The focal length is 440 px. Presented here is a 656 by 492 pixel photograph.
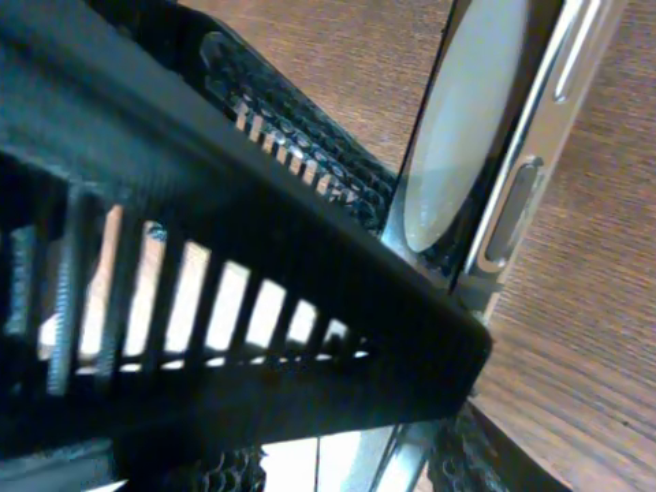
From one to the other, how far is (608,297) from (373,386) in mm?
114

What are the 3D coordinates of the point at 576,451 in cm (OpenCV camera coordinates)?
(8.2, 6.8, 14.2)

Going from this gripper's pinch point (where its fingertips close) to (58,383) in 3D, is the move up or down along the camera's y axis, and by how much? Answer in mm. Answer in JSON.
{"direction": "up", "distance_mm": 17}

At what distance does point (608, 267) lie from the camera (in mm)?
139

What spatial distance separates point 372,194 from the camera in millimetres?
133

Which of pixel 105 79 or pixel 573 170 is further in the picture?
pixel 573 170

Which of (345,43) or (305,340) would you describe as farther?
(345,43)

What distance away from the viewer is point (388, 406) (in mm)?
65

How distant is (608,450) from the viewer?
0.447 ft

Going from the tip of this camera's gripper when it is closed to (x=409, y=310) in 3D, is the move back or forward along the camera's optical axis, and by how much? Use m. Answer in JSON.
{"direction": "back", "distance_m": 0.037}

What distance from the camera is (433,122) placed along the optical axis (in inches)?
4.39

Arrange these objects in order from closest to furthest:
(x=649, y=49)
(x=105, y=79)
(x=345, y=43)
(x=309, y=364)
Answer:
(x=105, y=79) < (x=309, y=364) < (x=649, y=49) < (x=345, y=43)

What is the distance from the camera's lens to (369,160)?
131mm

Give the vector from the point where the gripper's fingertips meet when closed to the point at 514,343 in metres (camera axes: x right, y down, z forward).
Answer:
(0.063, 0.001, 0.061)

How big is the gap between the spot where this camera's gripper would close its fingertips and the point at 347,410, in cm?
3.4

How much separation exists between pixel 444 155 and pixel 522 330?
82 millimetres

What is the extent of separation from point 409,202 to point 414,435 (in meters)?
0.056

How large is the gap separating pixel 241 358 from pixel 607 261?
129 millimetres

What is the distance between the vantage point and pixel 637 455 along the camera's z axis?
131 millimetres

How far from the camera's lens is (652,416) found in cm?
13.0

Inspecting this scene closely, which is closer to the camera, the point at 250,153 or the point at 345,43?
the point at 250,153

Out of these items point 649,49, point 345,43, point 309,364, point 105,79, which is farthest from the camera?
point 345,43

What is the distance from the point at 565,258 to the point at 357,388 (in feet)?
0.382

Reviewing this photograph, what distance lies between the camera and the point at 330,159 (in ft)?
0.422

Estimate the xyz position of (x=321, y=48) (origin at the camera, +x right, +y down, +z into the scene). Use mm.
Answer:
(-3, -98, 220)

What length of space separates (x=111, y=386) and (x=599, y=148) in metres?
0.154

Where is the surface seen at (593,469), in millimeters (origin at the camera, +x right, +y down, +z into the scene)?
(86, 72, 138)
